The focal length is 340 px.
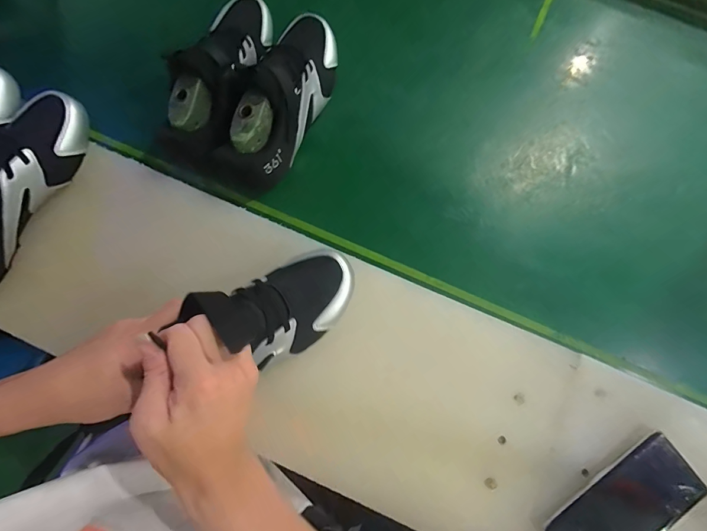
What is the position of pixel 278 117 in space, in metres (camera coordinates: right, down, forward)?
(-0.088, -0.175, 0.402)

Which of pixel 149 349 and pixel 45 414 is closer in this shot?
pixel 149 349

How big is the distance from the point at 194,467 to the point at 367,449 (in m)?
0.23

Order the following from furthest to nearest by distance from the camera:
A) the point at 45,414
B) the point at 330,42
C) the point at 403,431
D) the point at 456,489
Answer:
the point at 330,42, the point at 403,431, the point at 456,489, the point at 45,414

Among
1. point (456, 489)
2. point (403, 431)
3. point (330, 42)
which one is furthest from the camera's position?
point (330, 42)

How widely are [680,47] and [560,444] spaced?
23.39 inches

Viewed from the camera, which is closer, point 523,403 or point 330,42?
point 523,403

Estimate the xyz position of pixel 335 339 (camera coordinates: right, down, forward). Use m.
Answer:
(-0.022, 0.092, 0.422)

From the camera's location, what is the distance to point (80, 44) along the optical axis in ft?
1.95

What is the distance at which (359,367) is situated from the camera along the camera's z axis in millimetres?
425

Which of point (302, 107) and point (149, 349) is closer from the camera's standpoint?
point (149, 349)

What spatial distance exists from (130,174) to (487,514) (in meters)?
0.56

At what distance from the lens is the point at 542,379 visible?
37.5 centimetres

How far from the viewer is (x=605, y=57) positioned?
487mm

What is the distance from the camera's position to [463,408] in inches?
15.56

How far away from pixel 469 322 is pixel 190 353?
12.12 inches

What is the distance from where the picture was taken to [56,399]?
255mm

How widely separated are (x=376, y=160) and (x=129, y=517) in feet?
1.64

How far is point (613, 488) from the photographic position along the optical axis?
0.35 m

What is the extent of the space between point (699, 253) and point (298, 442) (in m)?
0.56

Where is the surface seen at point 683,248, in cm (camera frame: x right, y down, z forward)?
(42.6, -2.1, 43.4)

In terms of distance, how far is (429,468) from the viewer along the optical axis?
38.2cm

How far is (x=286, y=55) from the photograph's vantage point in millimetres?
418
